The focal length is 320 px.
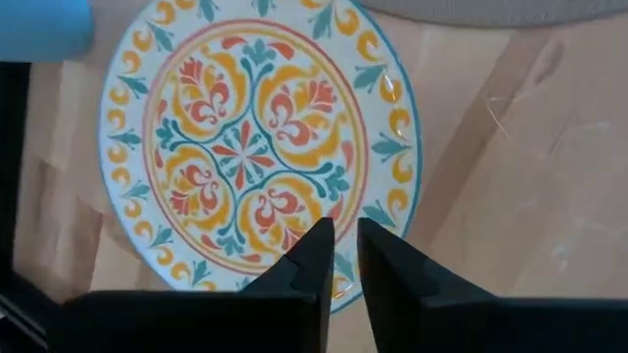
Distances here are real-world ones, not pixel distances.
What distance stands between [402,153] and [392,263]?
100 mm

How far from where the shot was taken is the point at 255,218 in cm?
19.9

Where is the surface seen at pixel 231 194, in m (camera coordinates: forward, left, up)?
(0.203, 0.055, -0.009)

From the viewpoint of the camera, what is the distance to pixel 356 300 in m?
0.186

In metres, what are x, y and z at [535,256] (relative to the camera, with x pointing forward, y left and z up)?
(0.150, -0.104, -0.037)

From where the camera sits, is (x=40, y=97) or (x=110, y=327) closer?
(x=110, y=327)

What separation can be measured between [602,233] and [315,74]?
0.154 meters

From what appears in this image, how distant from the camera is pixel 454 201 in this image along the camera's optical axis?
0.158 metres

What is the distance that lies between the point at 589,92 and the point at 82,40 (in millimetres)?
292

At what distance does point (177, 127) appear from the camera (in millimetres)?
208

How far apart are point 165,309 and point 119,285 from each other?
0.898 ft

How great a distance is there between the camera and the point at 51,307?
0.930ft

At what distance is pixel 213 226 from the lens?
0.212 meters

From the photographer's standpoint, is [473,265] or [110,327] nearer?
[110,327]

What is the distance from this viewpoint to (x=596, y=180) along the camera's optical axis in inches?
5.37

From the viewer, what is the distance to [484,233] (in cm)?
15.6

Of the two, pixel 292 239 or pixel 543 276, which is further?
pixel 292 239
